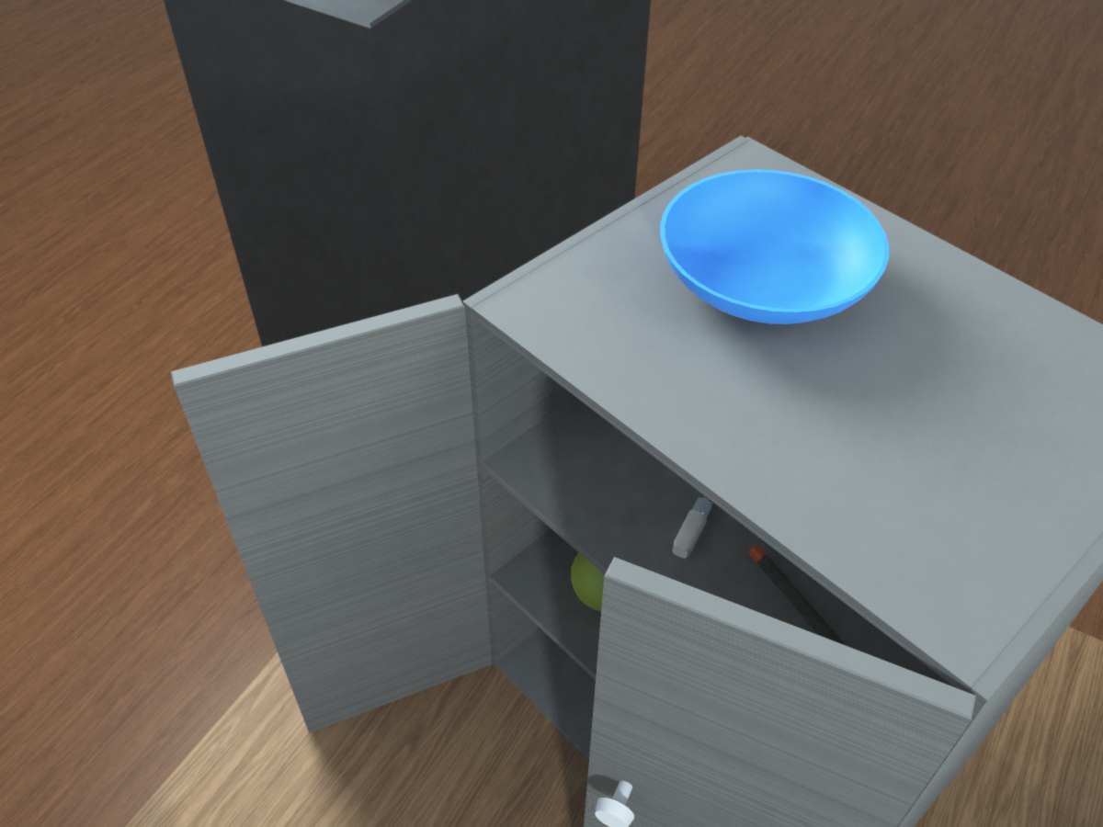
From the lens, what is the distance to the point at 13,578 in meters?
2.138

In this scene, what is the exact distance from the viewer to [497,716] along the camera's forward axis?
1025 millimetres

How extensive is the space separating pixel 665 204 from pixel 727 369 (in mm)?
175

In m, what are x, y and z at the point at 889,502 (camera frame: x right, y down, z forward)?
(0.192, 0.050, 0.582)

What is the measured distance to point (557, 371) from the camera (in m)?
0.649

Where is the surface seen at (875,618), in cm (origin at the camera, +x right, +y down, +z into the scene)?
(16.9, 10.7, 53.4)

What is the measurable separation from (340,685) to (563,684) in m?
0.224

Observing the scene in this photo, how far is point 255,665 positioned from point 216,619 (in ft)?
0.469

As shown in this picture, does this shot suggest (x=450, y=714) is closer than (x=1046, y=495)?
No

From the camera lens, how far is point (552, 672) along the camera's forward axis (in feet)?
3.440

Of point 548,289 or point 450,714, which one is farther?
point 450,714

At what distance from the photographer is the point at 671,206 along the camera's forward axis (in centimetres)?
70.4

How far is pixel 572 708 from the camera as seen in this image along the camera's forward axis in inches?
40.25

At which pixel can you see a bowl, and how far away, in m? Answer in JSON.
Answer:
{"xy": [773, 245], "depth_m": 0.729}

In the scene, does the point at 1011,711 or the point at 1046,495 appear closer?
the point at 1046,495

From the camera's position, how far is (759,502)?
0.581 m

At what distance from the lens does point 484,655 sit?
1.042 meters

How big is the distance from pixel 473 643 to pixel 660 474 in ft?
1.058
